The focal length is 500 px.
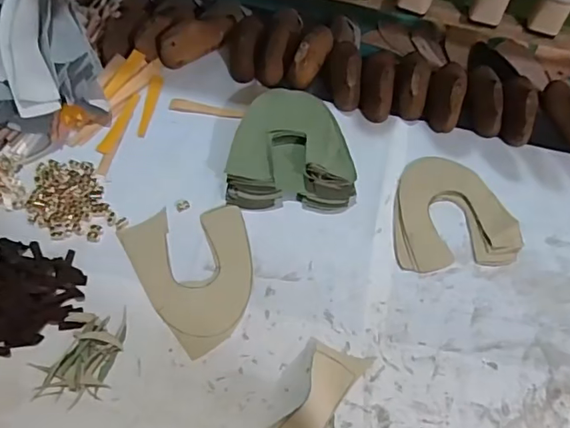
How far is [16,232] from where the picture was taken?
651 millimetres

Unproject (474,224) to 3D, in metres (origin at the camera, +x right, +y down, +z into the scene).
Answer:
(0.258, 0.015, 0.687)

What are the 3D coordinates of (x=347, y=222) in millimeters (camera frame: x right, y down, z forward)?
(85, 11, 682)

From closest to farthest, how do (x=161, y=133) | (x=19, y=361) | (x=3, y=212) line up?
(x=19, y=361)
(x=3, y=212)
(x=161, y=133)

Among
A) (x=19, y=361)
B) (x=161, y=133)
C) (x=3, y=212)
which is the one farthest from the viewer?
(x=161, y=133)

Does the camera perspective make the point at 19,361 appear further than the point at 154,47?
No

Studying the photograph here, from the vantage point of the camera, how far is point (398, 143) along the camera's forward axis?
2.501ft

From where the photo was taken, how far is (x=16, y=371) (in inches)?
22.01

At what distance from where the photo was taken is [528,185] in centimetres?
73.0

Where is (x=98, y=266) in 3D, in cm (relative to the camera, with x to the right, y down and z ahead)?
(-23.7, 6.7, 63.5)

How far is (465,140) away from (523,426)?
1.351 ft

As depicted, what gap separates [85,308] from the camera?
1.980 feet

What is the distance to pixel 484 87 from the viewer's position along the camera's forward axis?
0.764 m

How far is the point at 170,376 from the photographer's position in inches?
22.24

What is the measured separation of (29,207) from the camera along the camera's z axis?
67.2 cm

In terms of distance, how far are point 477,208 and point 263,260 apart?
1.005 ft

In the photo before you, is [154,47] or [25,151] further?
[154,47]

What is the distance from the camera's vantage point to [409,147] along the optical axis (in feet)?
2.490

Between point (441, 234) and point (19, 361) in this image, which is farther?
point (441, 234)

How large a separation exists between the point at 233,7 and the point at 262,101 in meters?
0.338

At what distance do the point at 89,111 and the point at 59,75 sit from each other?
69 mm

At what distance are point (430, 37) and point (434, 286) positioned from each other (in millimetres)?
639

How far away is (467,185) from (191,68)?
1.522 ft
